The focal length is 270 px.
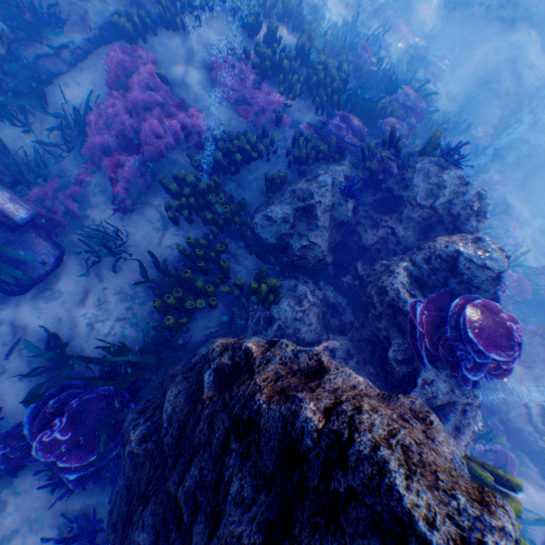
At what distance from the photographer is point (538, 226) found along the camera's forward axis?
12.8 m

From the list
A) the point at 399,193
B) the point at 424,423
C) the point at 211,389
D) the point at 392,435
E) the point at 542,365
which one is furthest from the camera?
the point at 542,365

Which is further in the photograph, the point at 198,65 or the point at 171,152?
the point at 198,65

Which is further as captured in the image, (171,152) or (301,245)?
(171,152)

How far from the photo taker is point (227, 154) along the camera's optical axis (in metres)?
6.36

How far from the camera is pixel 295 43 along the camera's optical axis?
909 cm

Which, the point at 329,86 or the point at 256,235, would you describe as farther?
the point at 329,86

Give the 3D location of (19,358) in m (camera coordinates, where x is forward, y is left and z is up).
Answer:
(5.22, 4.86, -1.64)

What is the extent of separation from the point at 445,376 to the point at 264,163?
229 inches

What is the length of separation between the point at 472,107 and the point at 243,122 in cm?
1564

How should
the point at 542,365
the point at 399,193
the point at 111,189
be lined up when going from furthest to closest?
the point at 542,365 → the point at 111,189 → the point at 399,193

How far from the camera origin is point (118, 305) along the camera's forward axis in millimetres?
5488

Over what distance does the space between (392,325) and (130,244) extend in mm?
5517

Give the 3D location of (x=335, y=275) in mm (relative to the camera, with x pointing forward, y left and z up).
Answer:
(6277, -1461, -69)

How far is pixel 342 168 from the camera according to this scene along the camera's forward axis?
5.52m

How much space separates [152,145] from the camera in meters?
6.35

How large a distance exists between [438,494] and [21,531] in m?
5.65

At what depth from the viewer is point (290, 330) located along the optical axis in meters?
4.85

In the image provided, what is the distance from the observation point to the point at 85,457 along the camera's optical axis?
373 centimetres

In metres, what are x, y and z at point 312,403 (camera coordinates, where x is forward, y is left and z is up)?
(1.66, -0.25, -0.80)

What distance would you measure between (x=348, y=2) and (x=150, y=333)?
24194 mm

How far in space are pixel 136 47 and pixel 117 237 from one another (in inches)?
195

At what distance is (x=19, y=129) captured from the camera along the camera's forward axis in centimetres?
666
